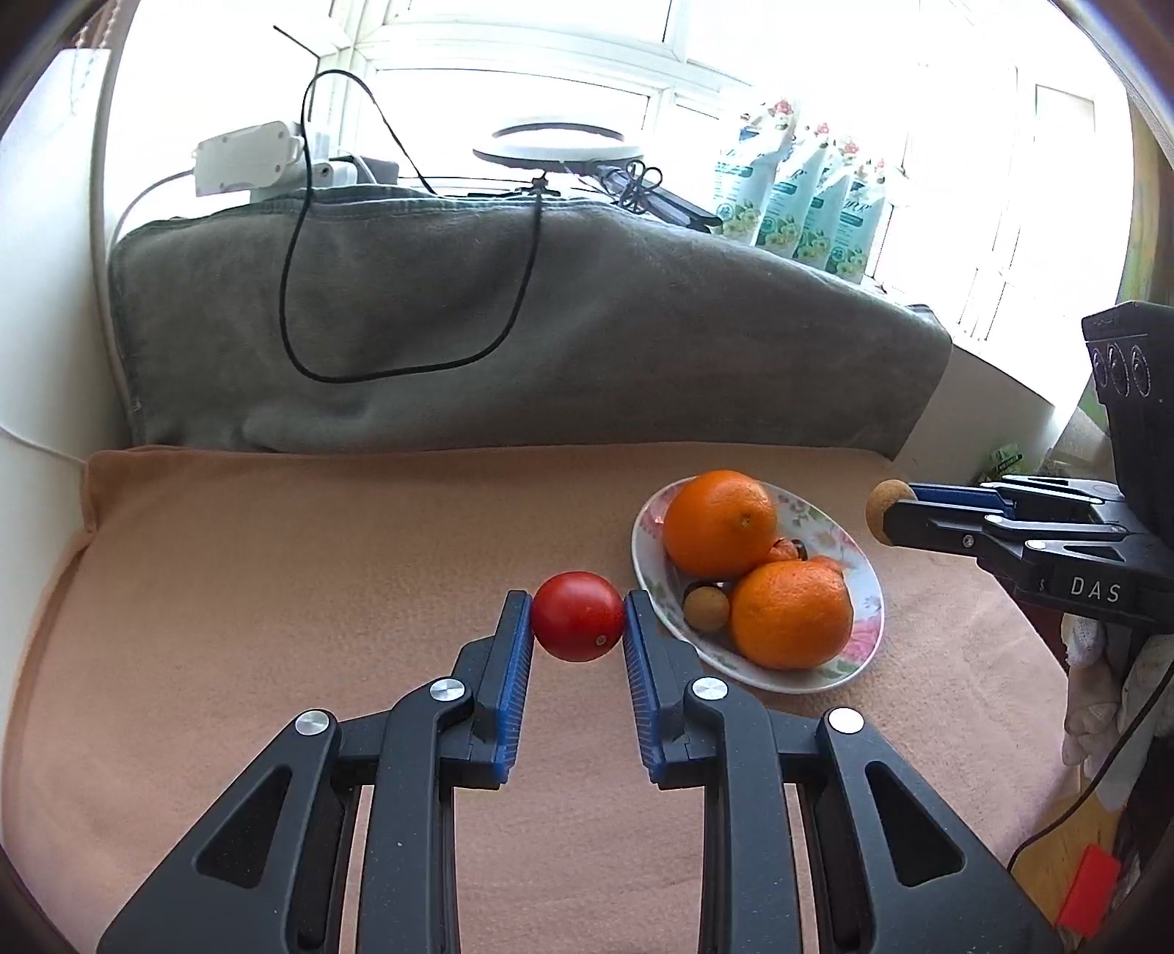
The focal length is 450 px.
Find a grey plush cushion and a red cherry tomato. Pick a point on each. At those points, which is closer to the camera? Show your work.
Grey plush cushion: at (650, 329), depth ~ 29.4 cm
Red cherry tomato: at (577, 614), depth ~ 10.6 cm
Compare the depths: 10.6 < 29.4
Answer: red cherry tomato
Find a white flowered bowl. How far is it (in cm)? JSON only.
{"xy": [800, 521], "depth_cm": 31.3}
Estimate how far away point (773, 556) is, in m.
0.260
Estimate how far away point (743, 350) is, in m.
0.331
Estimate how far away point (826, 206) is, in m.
0.433
